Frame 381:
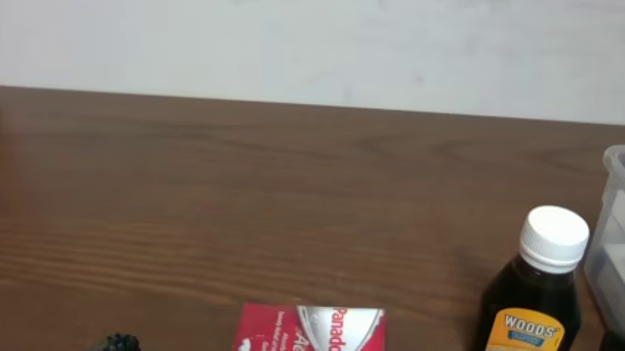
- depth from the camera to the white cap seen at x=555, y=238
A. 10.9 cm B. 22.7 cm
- B.
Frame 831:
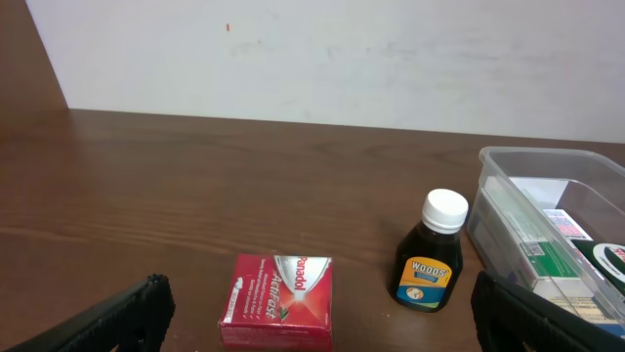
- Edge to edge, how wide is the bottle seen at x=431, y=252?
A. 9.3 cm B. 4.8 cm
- B.
